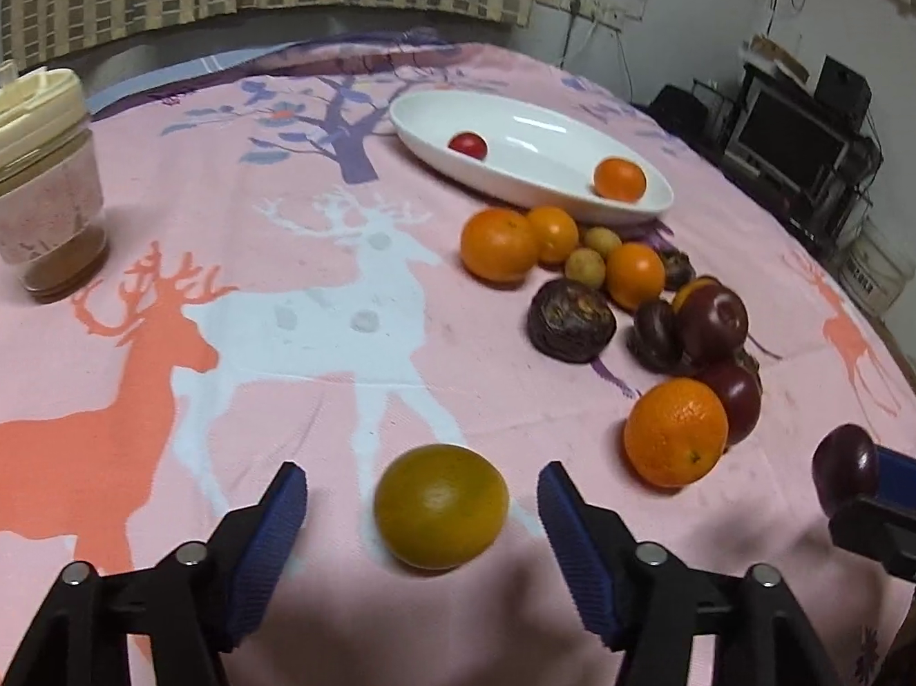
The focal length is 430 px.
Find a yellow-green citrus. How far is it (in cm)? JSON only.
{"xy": [440, 507], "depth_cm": 10.8}
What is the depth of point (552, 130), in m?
0.40
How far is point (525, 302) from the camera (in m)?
0.22
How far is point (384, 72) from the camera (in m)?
0.54
